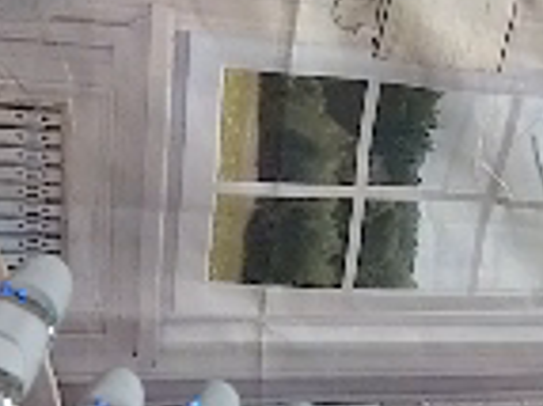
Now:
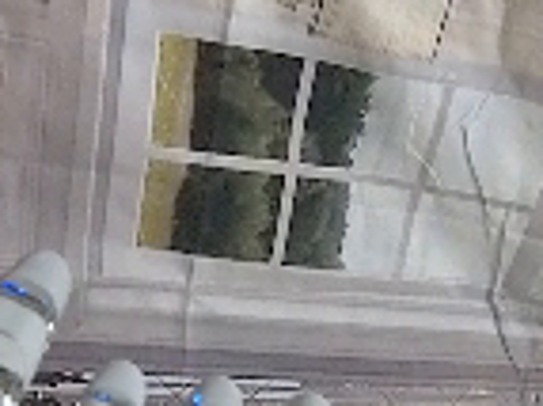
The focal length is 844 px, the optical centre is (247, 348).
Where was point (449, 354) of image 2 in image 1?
[528, 366]
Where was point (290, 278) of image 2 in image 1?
[362, 301]
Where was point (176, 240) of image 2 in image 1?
[248, 272]
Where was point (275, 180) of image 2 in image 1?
[343, 204]
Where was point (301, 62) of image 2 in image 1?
[365, 85]
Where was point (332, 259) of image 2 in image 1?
[404, 279]
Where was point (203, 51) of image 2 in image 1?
[265, 82]
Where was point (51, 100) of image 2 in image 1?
[118, 144]
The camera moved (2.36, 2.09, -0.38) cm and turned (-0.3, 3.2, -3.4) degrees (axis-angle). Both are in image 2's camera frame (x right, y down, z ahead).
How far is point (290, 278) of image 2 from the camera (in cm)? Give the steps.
Same point in image 1: (362, 301)
Lens distortion: small, but non-square pixels can throw off triangulation
Depth by eye ≈ 76.6 cm
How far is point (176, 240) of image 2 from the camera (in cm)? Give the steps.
Same point in image 1: (248, 272)
Lens distortion: small, but non-square pixels can throw off triangulation
Depth by eye ≈ 72.6 cm
